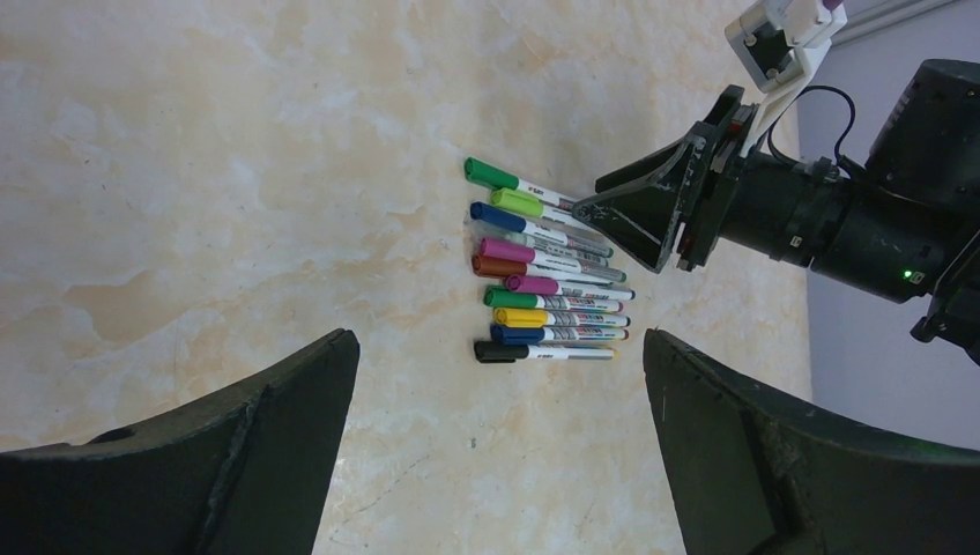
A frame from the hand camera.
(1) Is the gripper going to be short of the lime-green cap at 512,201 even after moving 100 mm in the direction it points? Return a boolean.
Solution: true
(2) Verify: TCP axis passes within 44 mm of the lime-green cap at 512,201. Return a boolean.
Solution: false
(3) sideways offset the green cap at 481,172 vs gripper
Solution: 12 mm left
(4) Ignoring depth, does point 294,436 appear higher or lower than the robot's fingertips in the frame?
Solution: lower
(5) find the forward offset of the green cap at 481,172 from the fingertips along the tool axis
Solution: 183 mm
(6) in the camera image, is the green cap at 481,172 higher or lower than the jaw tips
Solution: higher
